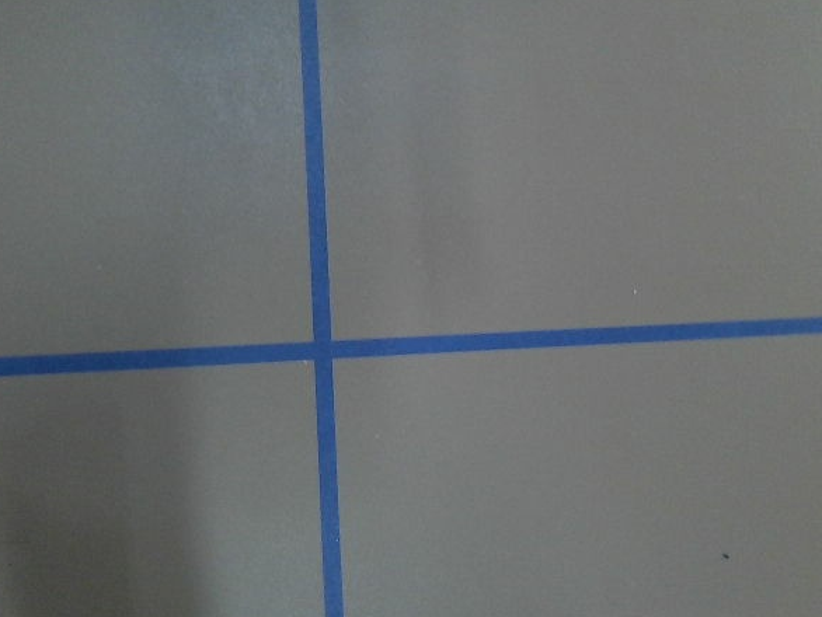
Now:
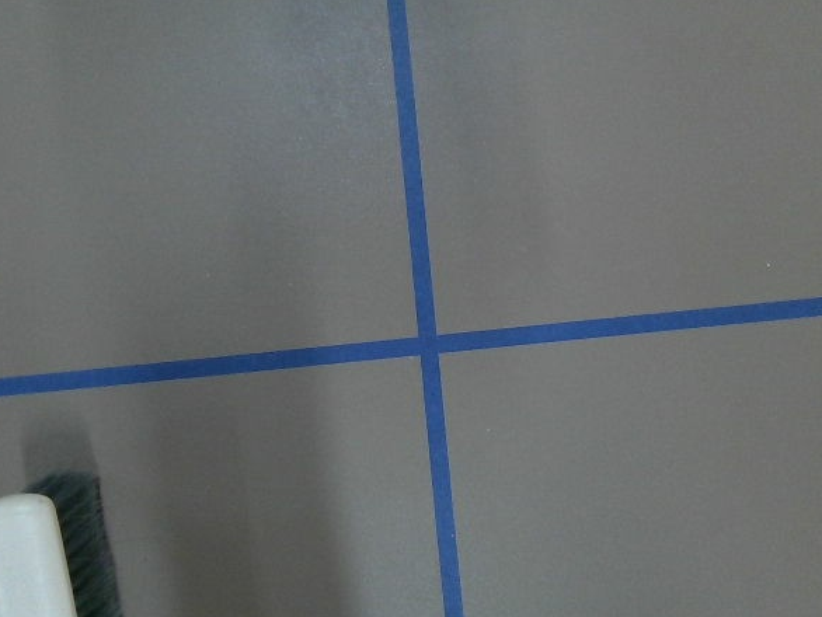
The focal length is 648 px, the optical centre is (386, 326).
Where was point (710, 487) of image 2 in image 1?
[581, 496]
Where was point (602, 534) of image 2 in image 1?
[481, 541]
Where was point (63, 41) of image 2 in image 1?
out of view
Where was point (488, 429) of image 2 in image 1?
[377, 436]
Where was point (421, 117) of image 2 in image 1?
[327, 127]
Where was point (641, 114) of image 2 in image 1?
[533, 144]
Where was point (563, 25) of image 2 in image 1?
[466, 54]
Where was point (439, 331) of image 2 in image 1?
[335, 337]
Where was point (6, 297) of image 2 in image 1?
out of view
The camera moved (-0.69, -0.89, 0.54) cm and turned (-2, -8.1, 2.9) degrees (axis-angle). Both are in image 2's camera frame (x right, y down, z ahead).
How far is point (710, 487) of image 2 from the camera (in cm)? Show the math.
In image 1: (581, 496)
Lens distortion: small
Corrected for the turn = (581, 496) rotated by (2, 8.1, -2.9) degrees = (692, 468)
Disparity in y = 468 - 487 = -19 px
Pixels from centre = 468 - 326 = 142 px
Depth = (focal length × move down - pixels from centre × move ahead) / disparity = (648 × (-0.89) - 142 × 0.54) / (-19) = (-576.72 - 76.68) / (-19) = -653.4 / (-19) = 34.4 cm
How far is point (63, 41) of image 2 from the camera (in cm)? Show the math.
In image 1: out of view, so can't triangulate
Depth ≈ 35.2 cm
